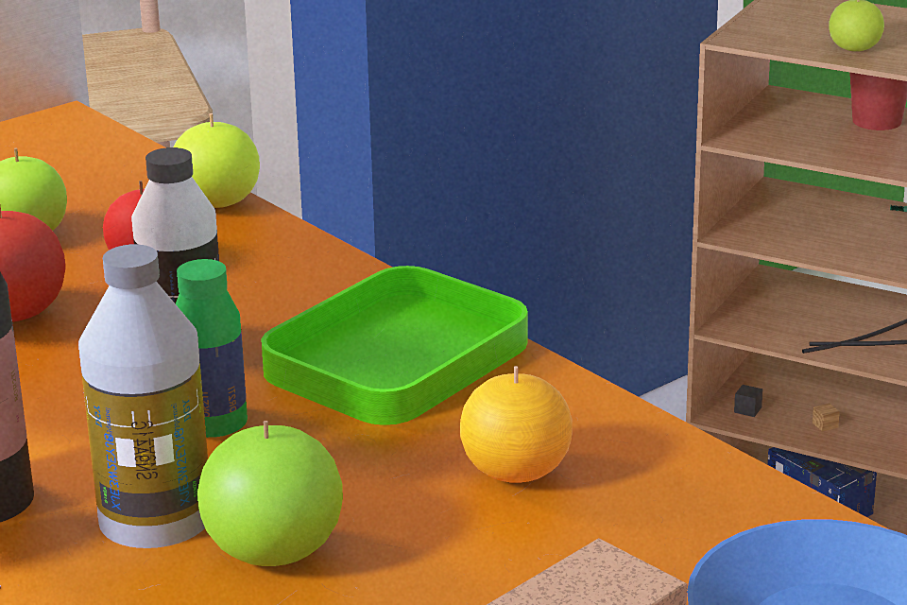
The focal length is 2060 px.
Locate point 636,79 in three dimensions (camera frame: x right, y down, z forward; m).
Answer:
(0.254, -0.309, 2.860)

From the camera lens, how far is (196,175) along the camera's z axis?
1569 millimetres

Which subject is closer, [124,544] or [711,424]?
[124,544]

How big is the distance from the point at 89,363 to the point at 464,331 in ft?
1.115

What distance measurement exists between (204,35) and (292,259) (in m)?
2.140

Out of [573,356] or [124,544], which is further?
[573,356]

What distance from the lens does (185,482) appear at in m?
1.173

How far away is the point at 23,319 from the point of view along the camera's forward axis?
1424 millimetres

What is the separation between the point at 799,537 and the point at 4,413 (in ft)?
1.499

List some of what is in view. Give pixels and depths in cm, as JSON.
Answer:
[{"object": "tray", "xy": [394, 344], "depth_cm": 139.2}]

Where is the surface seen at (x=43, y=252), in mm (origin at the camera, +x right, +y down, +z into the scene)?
(-280, -34, 1408)

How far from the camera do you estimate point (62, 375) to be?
136.7cm

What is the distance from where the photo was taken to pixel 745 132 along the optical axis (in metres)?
2.614

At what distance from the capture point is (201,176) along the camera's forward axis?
156.8 cm

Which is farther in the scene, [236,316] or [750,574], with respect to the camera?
[236,316]

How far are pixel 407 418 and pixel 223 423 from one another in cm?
11.6

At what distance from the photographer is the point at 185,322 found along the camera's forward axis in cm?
115.3

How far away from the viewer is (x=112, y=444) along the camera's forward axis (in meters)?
1.154
